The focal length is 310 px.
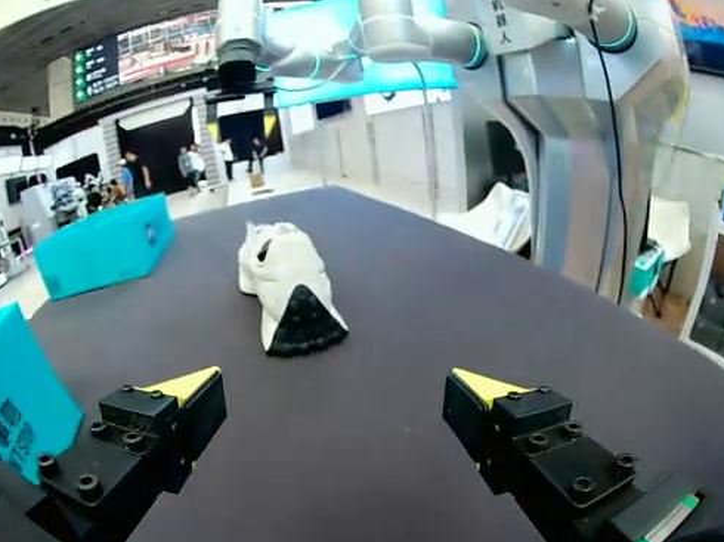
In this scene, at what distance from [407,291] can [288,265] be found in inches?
7.58

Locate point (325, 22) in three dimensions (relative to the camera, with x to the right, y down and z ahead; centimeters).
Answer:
(-17.0, -135.8, 131.1)

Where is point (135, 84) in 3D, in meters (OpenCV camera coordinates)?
(-4.509, -3.734, 4.209)

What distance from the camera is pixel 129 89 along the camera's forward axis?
418.5 cm

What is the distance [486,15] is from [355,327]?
25.90 inches

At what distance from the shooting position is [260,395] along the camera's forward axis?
263 millimetres

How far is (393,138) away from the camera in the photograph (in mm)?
4361

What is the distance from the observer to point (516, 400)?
70 millimetres

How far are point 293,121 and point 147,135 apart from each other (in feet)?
10.497

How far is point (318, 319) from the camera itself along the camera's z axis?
0.998 ft

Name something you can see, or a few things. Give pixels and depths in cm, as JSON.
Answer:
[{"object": "shoe", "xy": [284, 279], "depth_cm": 28.5}]

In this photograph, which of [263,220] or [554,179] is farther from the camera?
[263,220]

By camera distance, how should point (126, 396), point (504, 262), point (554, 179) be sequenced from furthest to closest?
1. point (554, 179)
2. point (504, 262)
3. point (126, 396)

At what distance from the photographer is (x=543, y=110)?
51.0 cm

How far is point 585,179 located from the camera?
0.561m

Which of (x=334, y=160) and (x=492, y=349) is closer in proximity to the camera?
(x=492, y=349)

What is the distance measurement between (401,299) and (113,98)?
7.385 meters

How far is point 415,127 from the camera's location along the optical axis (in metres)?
3.944
